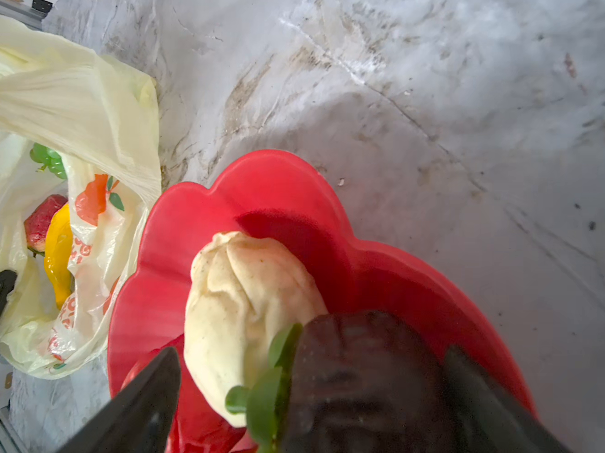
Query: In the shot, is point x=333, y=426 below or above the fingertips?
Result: below
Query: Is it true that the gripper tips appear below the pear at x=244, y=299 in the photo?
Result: yes
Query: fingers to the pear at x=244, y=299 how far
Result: 0.040 meters
